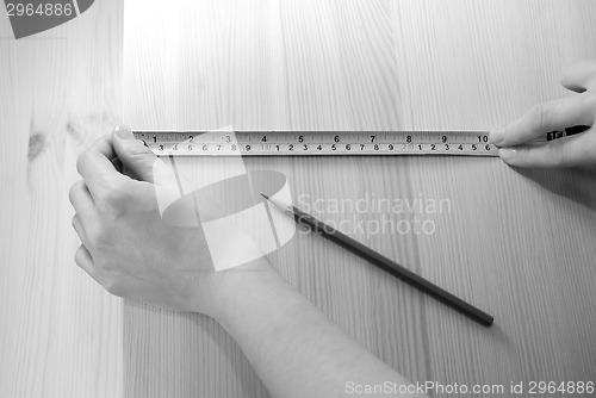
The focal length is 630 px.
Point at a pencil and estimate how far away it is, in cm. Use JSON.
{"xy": [383, 262], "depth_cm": 43.4}
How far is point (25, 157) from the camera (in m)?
0.47
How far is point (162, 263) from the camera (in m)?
0.39
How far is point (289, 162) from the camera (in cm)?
45.7
